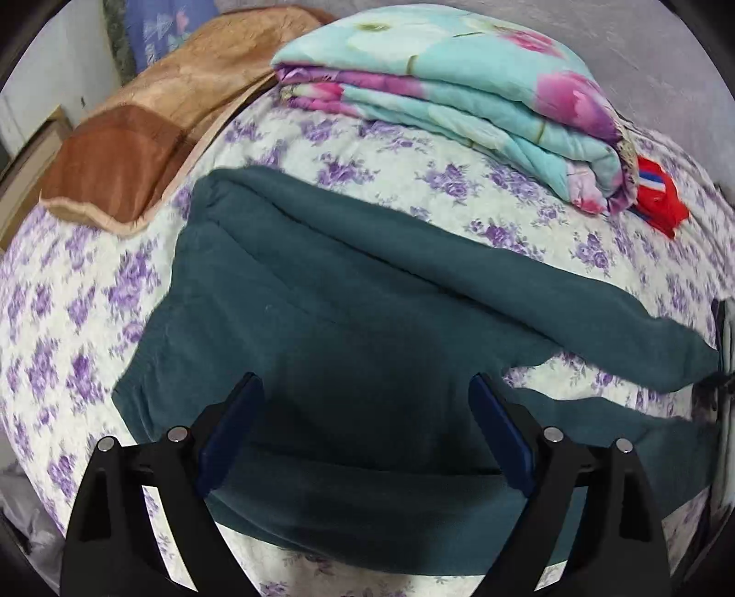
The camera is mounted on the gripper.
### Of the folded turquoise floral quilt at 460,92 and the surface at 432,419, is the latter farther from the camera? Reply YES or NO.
NO.

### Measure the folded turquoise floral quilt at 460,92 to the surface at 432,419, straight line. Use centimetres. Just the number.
28.5

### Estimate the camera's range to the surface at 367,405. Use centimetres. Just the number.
14.7

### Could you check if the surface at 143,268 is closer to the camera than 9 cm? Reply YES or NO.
NO.

